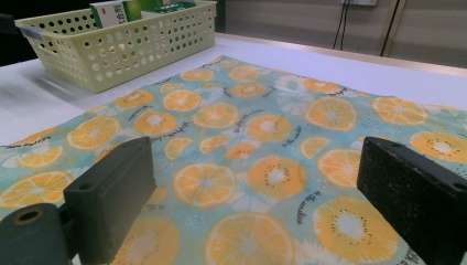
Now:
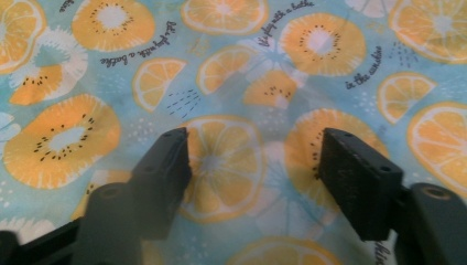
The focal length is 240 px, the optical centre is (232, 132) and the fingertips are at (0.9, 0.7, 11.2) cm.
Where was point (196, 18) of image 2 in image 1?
[200, 121]
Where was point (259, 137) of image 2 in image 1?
[233, 171]
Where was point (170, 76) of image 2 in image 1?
[184, 145]
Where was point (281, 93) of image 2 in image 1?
[244, 152]
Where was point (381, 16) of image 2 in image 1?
[300, 113]
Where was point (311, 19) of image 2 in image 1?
[262, 117]
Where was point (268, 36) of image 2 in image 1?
[239, 127]
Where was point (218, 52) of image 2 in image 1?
[211, 136]
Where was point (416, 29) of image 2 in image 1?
[318, 118]
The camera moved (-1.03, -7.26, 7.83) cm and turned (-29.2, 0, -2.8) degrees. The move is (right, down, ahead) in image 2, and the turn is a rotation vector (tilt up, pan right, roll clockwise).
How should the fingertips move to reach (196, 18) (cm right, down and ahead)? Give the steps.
Match in image 1: (200, 121)
Lens distortion: small
With the camera's turn undone = (200, 121) rotated by (29.2, 0, 2.8) degrees = (198, -19)
Parallax in y = -19 - 18 = -37 px
Pixels from centre = -19 - 132 = -151 px
Depth = (focal length · move down - pixels from centre · move ahead) / parallax = (240 · (-7.26) - (-151) · 7.83) / (-37) = (-1742.4 - (-1182.33)) / (-37) = -560.07 / (-37) = 15.1 cm
Right of the camera = (x - centre x) · depth / focal length = (196 - 232) · 15.1 / 240 = -2.3 cm
Down from the camera = (y - centre y) · depth / focal length = (18 - 132) · 15.1 / 240 = -7.2 cm
Offset = (right, down, depth) - fingertips = (-2.3, -7.2, 15.1) - (0.9, 0.7, 11.2) = (-3.2, -7.9, 3.9) cm
Is that point where the fingertips would close? no
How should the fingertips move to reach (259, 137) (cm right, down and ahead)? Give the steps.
Match in image 1: (233, 171)
Lens distortion: small
With the camera's turn undone = (233, 171) rotated by (29.2, 0, 2.8) degrees = (234, 45)
Parallax in y = 45 - 137 = -92 px
Pixels from centre = 45 - 132 = -87 px
Depth = (focal length · move down - pixels from centre · move ahead) / parallax = (240 · (-7.26) - (-87) · 7.83) / (-92) = (-1742.4 - (-681.21)) / (-92) = -1061.19 / (-92) = 11.5 cm
Right of the camera = (x - centre x) · depth / focal length = (259 - 232) · 11.5 / 240 = 1.3 cm
Down from the camera = (y - centre y) · depth / focal length = (137 - 132) · 11.5 / 240 = 0.2 cm
Offset = (right, down, depth) - fingertips = (1.3, 0.2, 11.5) - (0.9, 0.7, 11.2) = (0.4, -0.5, 0.3) cm
Is that point where the fingertips would close? yes
